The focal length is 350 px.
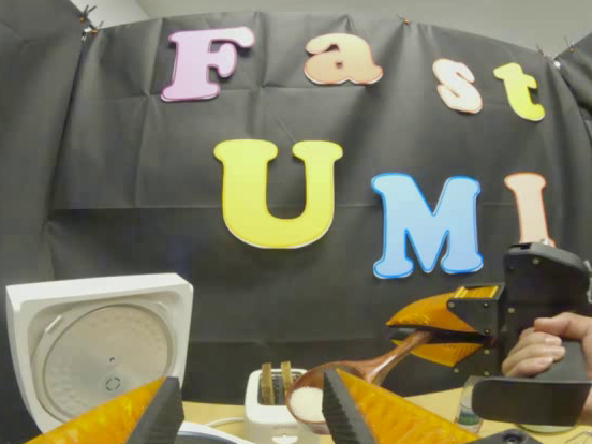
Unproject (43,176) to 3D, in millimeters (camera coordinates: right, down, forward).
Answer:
(-732, -162, 798)

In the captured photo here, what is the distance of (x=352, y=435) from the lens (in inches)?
3.66

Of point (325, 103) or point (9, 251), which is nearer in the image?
point (9, 251)

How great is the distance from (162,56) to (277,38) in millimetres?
392

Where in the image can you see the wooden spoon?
(389, 357)

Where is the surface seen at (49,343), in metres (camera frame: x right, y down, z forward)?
(-0.252, 0.146, 0.268)

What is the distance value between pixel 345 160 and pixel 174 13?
83.49 inches

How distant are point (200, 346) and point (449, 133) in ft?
3.376

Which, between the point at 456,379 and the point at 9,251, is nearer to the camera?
the point at 9,251

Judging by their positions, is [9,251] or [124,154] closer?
[9,251]

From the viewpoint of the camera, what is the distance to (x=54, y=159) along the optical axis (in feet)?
2.771

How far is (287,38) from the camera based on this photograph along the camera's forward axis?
1003 mm

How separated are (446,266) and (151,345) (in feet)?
2.638

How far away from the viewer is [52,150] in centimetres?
83.3

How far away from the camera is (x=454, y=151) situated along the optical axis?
3.164 feet

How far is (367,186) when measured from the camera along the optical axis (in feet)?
3.095

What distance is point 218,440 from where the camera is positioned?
38.2 centimetres

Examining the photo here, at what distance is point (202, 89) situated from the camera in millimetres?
956
